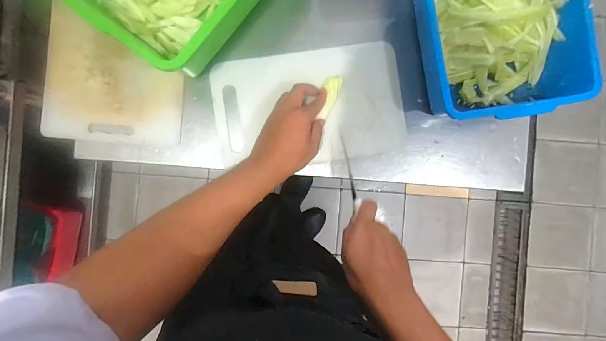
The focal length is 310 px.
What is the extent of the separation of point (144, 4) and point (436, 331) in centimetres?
61.8

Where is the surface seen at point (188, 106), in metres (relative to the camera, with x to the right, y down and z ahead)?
(-0.197, -0.110, 0.526)

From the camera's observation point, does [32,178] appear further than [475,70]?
Yes

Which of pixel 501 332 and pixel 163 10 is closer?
pixel 163 10

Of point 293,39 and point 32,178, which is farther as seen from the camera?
point 32,178

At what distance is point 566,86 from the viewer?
1.601ft

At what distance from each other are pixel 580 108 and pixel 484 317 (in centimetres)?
110.6

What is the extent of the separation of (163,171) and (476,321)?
5.252ft

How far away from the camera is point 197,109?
52.6cm

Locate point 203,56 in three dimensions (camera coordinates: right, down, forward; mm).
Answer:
(-166, -190, 511)

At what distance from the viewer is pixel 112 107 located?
20.22 inches

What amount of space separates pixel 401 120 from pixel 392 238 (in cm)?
21.9

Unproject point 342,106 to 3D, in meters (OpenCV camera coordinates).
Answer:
(0.069, -0.110, 0.532)

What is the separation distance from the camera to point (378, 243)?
0.422 m

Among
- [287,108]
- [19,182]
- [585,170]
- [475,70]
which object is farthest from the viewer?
[585,170]

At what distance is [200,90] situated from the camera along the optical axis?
1.720 feet

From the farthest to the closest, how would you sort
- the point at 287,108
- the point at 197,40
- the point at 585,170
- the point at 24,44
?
the point at 585,170
the point at 24,44
the point at 287,108
the point at 197,40

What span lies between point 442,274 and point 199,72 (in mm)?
1382

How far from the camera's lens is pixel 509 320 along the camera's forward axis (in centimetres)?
149.2

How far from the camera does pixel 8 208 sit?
85.1 centimetres

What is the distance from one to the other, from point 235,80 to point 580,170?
165.4cm

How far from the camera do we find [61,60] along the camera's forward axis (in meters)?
0.501

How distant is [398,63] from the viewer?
54.2 centimetres
